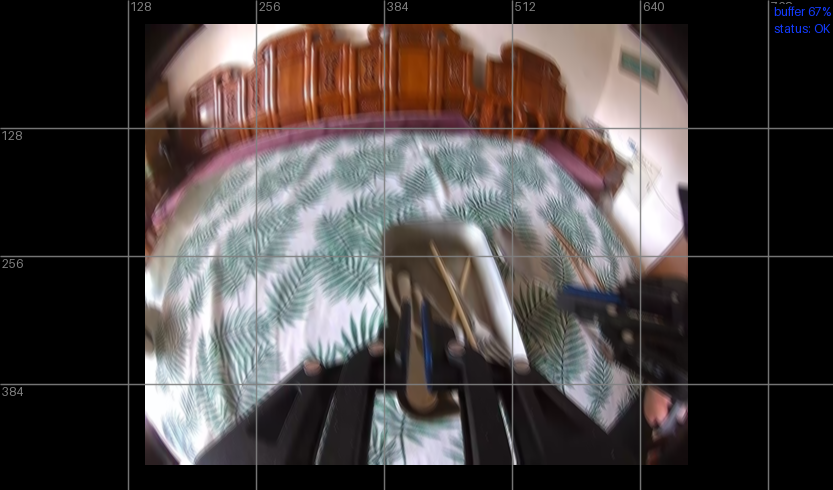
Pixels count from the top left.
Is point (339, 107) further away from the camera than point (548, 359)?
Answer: yes
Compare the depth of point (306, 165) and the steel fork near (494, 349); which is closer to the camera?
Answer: the steel fork near (494, 349)
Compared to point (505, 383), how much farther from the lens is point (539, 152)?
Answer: 20.6 in
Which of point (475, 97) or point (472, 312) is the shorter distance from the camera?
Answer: point (472, 312)
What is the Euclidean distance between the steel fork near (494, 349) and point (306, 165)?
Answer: 20.0 in
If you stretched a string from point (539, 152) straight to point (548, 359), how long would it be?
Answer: 27.2 in
